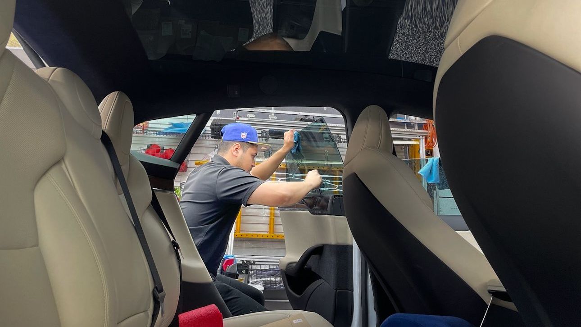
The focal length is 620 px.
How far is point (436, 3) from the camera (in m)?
2.28
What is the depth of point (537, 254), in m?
1.35
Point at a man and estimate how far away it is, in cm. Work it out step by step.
Position in the image: (227, 199)
Edge pixels: (227, 305), (253, 128)
Size in pixels = √((253 - 227)² + (305 - 128)²) = 179 px
Actual size ≈ 81.7 cm
Depth = focal length · actual size / size in pixels = 620 · 81.7 / 179 = 283.0 cm
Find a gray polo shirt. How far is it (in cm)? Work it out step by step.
Position in the image: (214, 206)
Edge pixels: (206, 267), (224, 159)
Size in pixels = √((224 - 206)² + (267 - 159)²) = 109 px
Actual size ≈ 49.8 cm
Depth = focal length · actual size / size in pixels = 620 · 49.8 / 109 = 283.3 cm
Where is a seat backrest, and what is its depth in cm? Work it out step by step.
Position in the image: (151, 220)
Edge pixels: (104, 98), (224, 316)
Size in pixels = √((224 - 104)² + (316 - 98)²) = 249 px
Actual size ≈ 83.1 cm
Depth = focal length · actual size / size in pixels = 620 · 83.1 / 249 = 206.9 cm
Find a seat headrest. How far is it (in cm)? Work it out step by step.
Position in the image: (118, 122)
Edge pixels: (113, 92), (124, 164)
Size in pixels = √((124 - 113)² + (164 - 92)²) = 73 px
Actual size ≈ 23.5 cm
Depth = focal length · actual size / size in pixels = 620 · 23.5 / 73 = 199.6 cm
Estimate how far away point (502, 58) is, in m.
1.31
